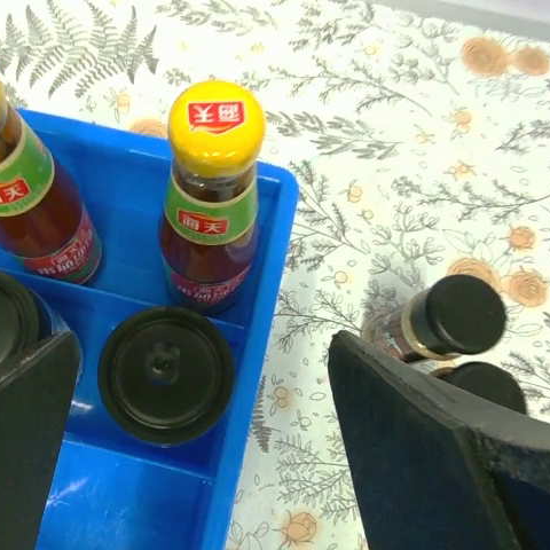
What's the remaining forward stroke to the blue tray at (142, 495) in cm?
1.3 cm.
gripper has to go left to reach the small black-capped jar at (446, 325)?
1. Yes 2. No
2
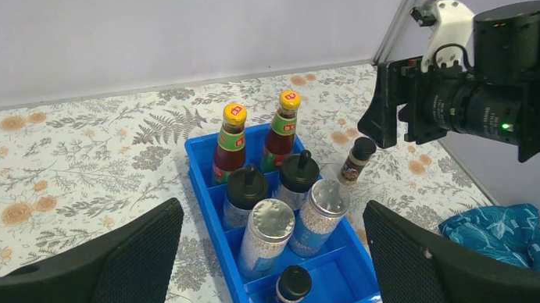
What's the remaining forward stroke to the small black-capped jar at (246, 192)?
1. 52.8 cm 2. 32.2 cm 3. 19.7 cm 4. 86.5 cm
3
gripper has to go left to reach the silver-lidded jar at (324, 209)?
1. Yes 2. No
2
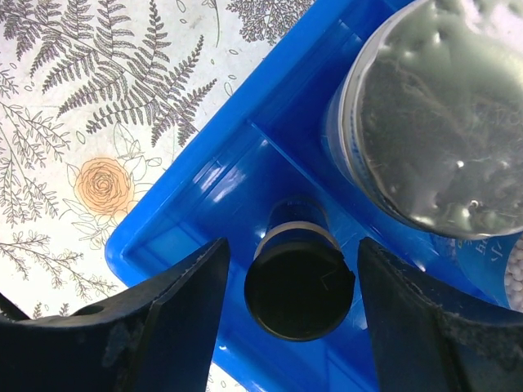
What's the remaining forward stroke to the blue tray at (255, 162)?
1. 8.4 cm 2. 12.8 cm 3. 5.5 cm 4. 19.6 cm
1
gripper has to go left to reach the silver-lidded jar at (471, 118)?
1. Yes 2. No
2
